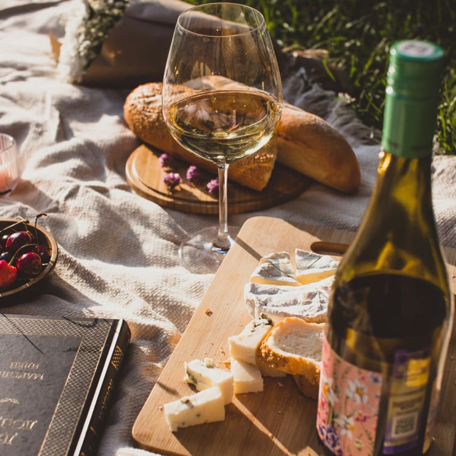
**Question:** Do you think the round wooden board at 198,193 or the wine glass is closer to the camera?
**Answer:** the wine glass

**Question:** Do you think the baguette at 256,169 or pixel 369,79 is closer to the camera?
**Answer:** the baguette at 256,169

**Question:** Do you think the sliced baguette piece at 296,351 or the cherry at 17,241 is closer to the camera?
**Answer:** the sliced baguette piece

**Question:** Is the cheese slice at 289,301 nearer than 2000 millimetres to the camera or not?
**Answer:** yes

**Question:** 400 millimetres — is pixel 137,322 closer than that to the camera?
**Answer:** no

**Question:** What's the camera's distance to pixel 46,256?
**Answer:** 766 millimetres

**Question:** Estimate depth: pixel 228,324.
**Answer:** 698 millimetres

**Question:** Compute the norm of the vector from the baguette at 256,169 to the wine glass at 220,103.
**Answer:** 140 millimetres

